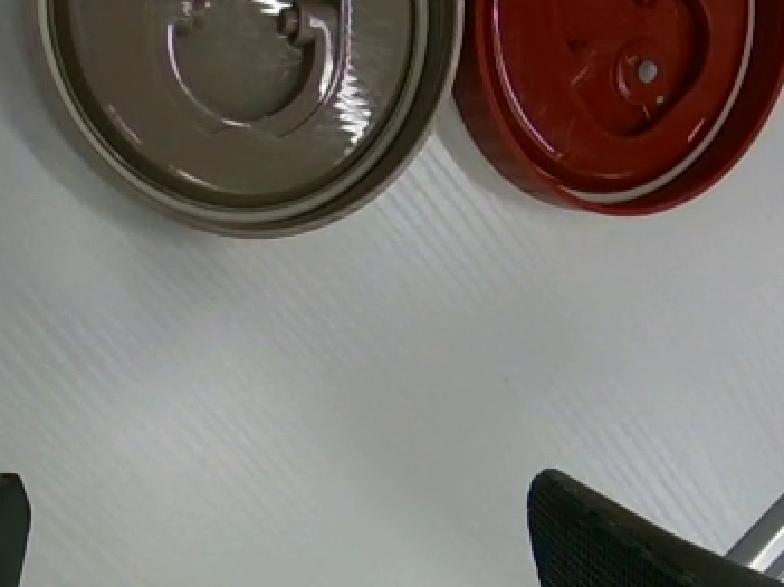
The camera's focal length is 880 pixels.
**Question:** If the brown lid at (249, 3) were nudged toward the picture's centre line, which way would it travel, right or left?
**Answer:** Right.

**Question:** Which half of the picture (left or right) would you mask so that the brown lid stays visible?
**Answer:** Right.

